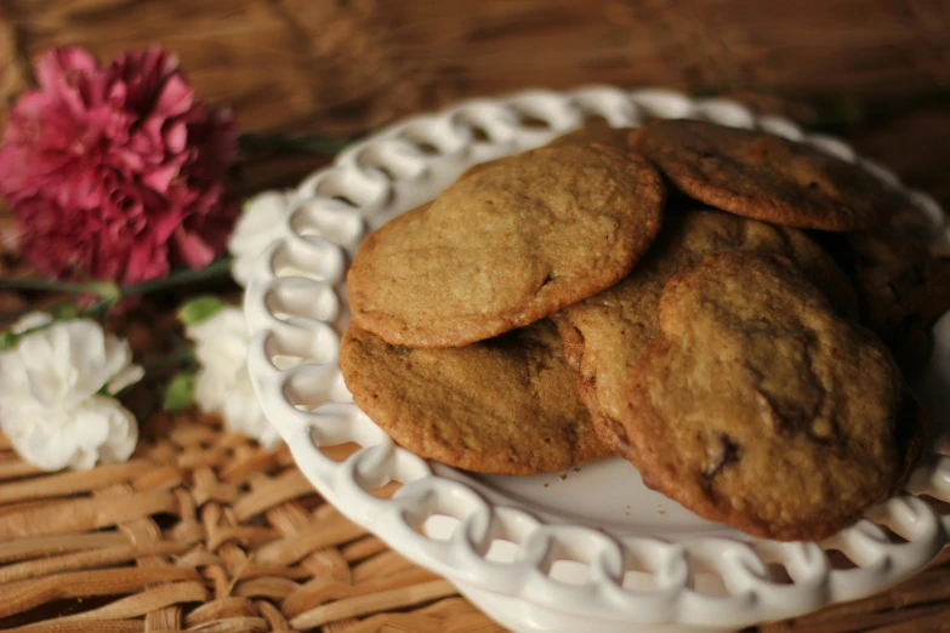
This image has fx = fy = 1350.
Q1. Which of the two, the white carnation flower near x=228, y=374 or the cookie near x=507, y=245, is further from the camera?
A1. white carnation flower

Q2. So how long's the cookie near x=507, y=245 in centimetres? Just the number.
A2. 7.5

